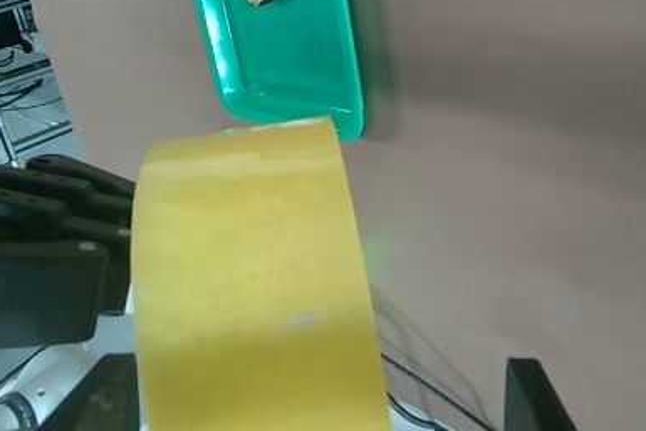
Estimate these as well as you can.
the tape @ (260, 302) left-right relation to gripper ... left
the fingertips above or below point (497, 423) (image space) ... above
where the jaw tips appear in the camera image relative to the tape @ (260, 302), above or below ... below
